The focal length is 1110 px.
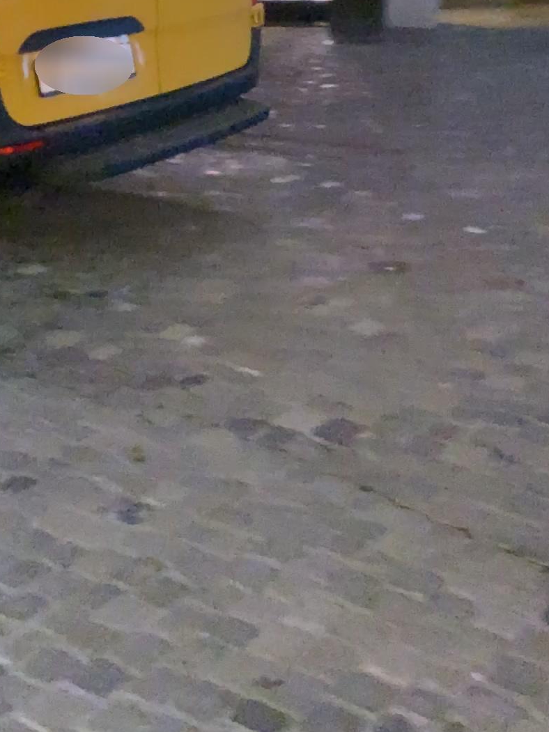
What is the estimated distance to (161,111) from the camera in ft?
13.0

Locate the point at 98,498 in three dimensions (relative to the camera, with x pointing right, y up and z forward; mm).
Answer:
(-408, -305, 2613)

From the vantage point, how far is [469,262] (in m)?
4.00

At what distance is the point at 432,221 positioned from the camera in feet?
14.7

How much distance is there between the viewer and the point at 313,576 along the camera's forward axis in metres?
2.31

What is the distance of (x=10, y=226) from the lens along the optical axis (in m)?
4.62

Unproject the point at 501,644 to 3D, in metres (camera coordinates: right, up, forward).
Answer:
(0.42, -0.51, 2.09)

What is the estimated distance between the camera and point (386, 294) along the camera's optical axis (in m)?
3.74

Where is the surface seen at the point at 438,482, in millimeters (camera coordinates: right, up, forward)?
(388, -274, 2645)

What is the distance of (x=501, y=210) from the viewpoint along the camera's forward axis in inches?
181

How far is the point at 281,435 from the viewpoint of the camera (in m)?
2.89

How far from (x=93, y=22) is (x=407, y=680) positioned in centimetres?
255

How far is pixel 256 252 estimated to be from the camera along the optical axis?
13.7 ft

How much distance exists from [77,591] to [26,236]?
98.7 inches

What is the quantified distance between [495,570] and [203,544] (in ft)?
2.04
